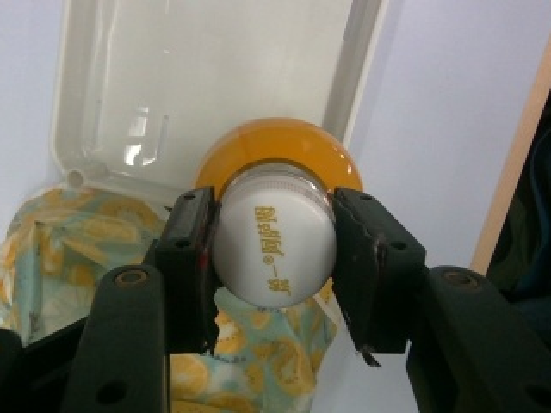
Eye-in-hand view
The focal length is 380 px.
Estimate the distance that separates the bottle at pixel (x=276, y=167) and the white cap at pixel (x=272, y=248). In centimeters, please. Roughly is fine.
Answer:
I get 3 centimeters.
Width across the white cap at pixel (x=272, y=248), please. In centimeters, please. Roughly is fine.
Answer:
3 centimeters, roughly.
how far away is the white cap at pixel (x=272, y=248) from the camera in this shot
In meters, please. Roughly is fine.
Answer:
Looks like 0.09 meters.
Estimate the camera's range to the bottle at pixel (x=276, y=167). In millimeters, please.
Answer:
Roughly 111 millimeters from the viewpoint.
